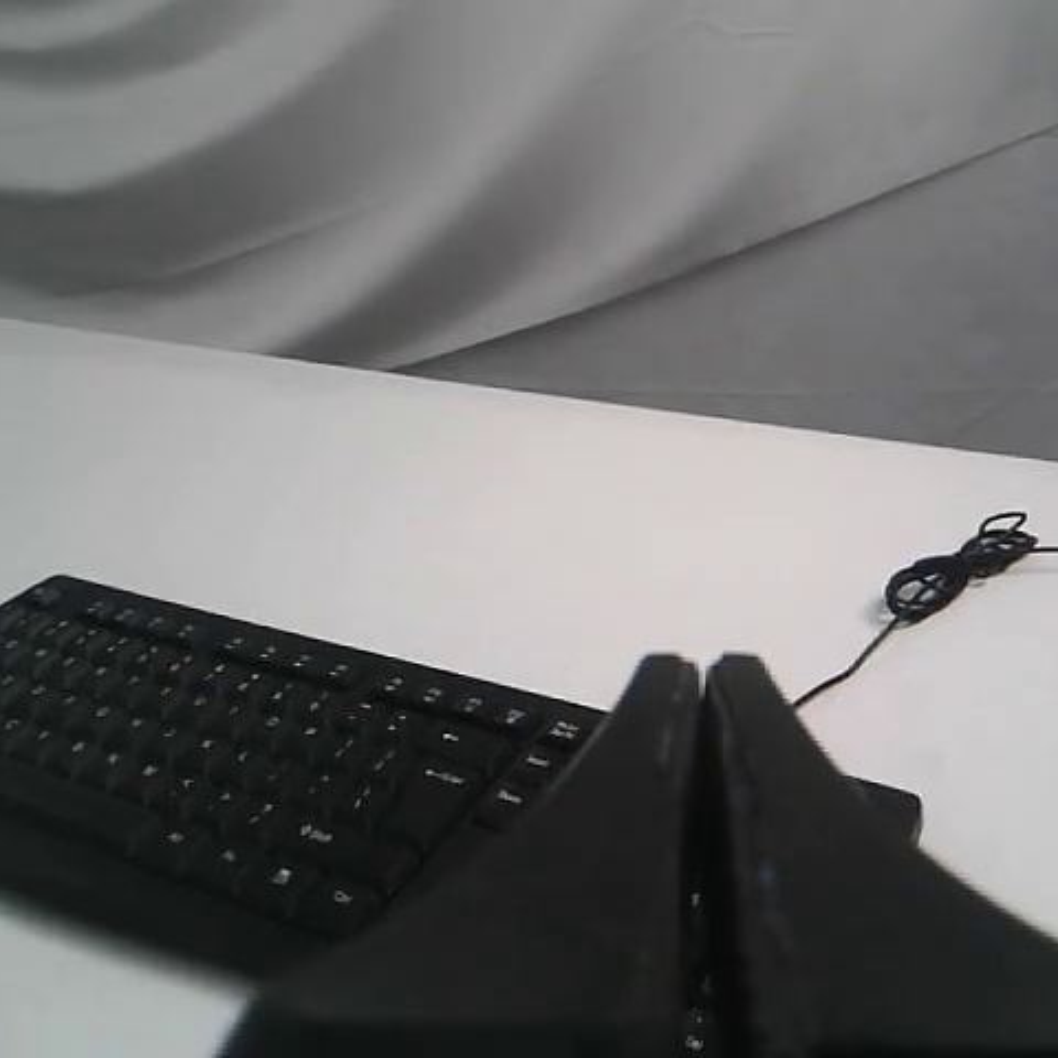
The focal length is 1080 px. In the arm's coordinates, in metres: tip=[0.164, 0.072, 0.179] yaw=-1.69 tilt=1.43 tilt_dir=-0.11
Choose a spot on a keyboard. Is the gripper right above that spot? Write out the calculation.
Keyboard: pixel (228, 748)
Going straight down, the gripper lands: below the picture
Offset right in the picture ≈ -0.181 m
Offset up in the picture ≈ 0.232 m
Picture right, in the arm's axes = (cos(yaw), sin(yaw)) = (cos(-1.69), sin(-1.69)) = (-0.119, -0.993)
Picture up, in the arm's axes = (-sin(yaw), cos(yaw)) = (0.993, -0.119)
Move = offset right · picture right + offset up · picture up = -0.181 · (-0.119, -0.993) + 0.232 · (0.993, -0.119) = (0.252, 0.152) m
Target = tip + move = (0.164, 0.072) + (0.252, 0.152) = (0.416, 0.224) m
Length of the move = √(0.252² + 0.152²) = 0.294 m
Lined up (within 0.02 m)? 0.294 ≥ 0.02, so no
